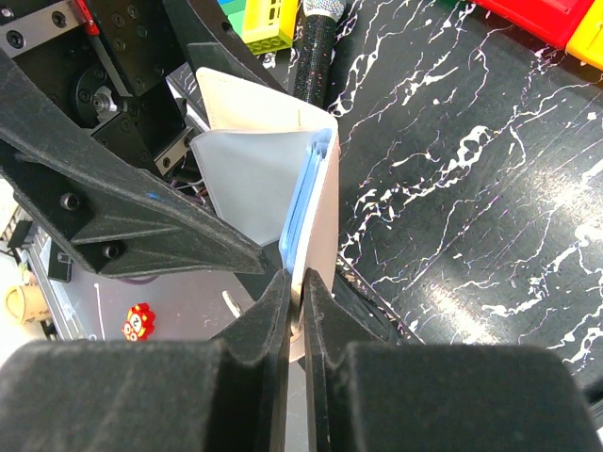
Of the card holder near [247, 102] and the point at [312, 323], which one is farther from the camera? The card holder near [247, 102].
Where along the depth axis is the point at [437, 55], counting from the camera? Approx. 392 mm.
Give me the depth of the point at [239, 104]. Approx. 183 mm.
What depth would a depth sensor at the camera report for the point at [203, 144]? Approx. 177 mm.
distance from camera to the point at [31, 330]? Approx. 2254 mm.
